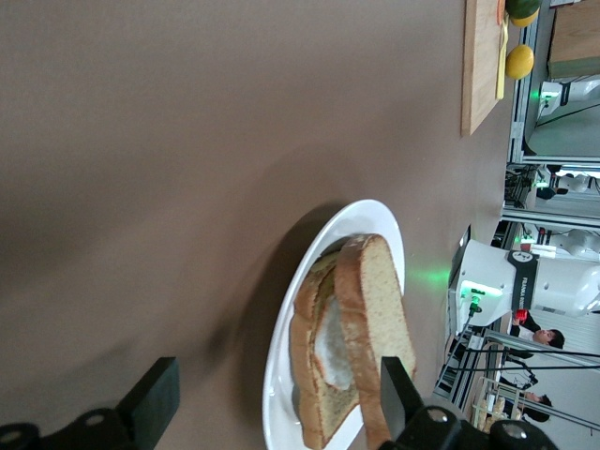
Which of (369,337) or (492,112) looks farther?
(492,112)

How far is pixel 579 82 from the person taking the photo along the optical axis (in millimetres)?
2045

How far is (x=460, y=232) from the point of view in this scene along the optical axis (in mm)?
775

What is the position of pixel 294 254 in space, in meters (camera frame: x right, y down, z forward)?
(-0.006, 0.019, 0.270)

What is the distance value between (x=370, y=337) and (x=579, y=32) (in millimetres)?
2816

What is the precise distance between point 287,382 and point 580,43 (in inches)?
111.92

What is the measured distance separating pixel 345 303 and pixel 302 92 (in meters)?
0.15

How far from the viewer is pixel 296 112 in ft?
0.81

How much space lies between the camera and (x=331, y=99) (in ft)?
0.92

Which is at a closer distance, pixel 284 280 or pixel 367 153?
pixel 284 280

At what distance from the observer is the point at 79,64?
135mm

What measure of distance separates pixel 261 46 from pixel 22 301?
173 mm

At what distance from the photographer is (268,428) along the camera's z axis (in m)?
0.21

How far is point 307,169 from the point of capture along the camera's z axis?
268mm

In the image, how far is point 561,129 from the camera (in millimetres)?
2087

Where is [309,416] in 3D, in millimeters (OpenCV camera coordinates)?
(5, 134, 258)

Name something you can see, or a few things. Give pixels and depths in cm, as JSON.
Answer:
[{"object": "egg", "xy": [333, 342], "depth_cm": 26.3}]

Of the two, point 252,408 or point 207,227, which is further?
point 252,408
